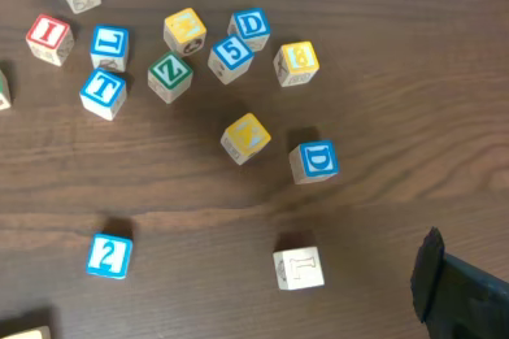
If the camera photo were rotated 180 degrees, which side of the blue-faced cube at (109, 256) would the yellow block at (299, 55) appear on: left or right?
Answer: Left.
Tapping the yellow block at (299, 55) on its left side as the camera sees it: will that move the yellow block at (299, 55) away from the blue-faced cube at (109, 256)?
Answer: Yes.
